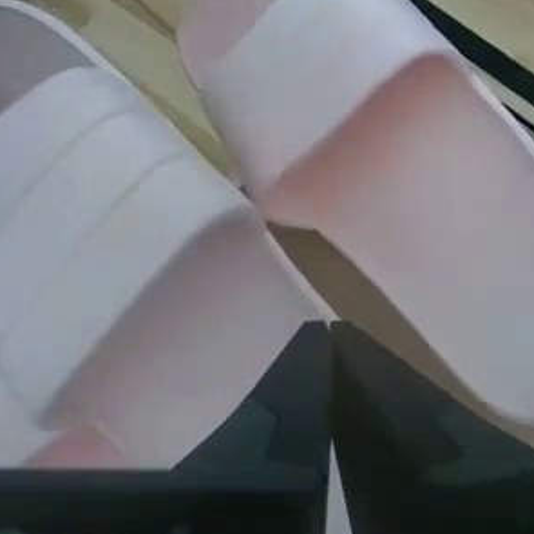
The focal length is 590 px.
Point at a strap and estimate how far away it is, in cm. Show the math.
Pixel: (306, 66)
Edges: (216, 128), (406, 4)
Apparent span = sqrt((406 - 216)^2 + (128 - 4)^2) = 227 px
Real span ≈ 9.3 cm
Depth = focal length * real span / apparent span = 590 * 9.3 / 227 = 24.2 cm
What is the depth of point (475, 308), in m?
0.22
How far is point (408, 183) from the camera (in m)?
0.23
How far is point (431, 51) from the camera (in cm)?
21.6
